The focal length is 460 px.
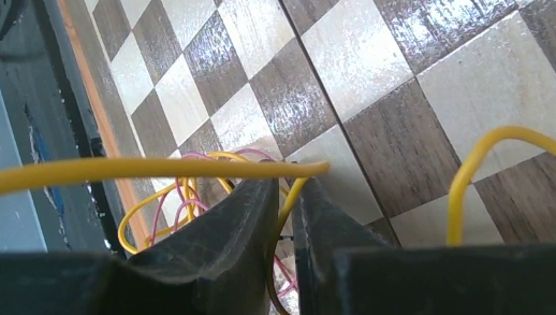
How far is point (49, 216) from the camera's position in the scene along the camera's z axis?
0.408m

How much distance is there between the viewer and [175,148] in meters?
0.209

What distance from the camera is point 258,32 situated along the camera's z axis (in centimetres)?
15.5

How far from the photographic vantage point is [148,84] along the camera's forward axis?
0.215 metres

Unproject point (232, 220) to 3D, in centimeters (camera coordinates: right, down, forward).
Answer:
(-0.9, 1.3, 9.5)

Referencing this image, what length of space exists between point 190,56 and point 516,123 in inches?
5.07

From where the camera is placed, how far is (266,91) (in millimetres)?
159

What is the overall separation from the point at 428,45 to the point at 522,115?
28 mm

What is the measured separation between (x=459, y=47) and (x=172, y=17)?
126mm

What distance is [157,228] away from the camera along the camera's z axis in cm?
23.8

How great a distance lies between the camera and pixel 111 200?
13.58 inches

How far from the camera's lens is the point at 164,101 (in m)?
0.208

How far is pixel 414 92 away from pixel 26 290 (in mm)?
103

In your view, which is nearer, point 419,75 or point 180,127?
point 419,75

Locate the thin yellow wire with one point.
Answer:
(71, 172)

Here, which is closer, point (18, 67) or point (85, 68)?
point (85, 68)

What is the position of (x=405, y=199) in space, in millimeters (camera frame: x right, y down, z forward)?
(35, 11, 127)

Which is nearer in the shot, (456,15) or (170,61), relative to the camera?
(456,15)
